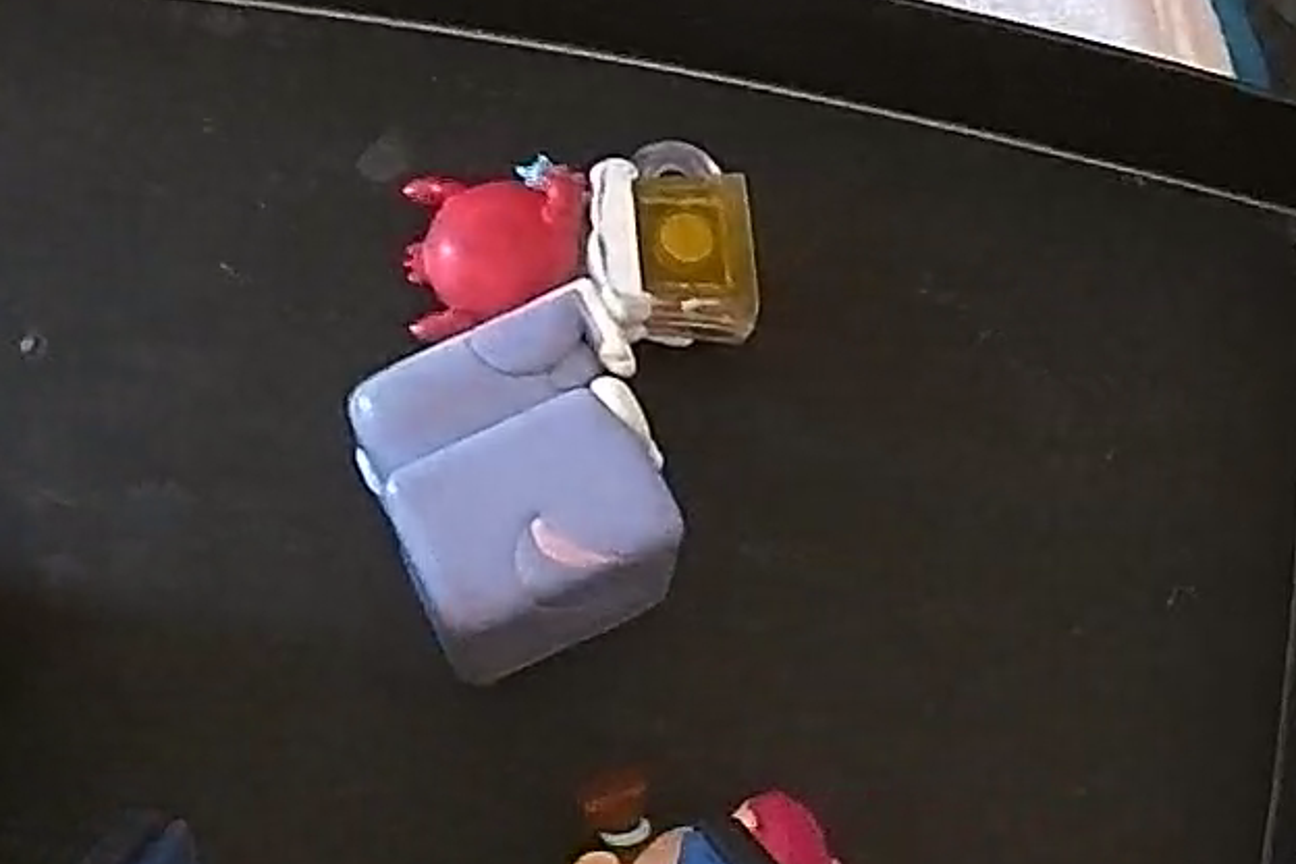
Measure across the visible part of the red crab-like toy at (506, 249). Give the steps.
True size ~ 3.2 cm
Edge pixels: (404, 261), (586, 240)
Size in the image = sqrt((586 - 404)**2 + (261 - 240)**2) = 183 px
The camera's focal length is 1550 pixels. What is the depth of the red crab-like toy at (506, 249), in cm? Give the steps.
Distance = focal length * true size / size in the image = 1550 * 3.2 / 183 = 27.1 cm
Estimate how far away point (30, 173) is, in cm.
30.3
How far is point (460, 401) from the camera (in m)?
0.235
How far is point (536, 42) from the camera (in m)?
0.302
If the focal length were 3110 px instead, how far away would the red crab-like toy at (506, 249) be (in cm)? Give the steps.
Distance = focal length * true size / size in the image = 3110 * 3.2 / 183 = 54.4 cm
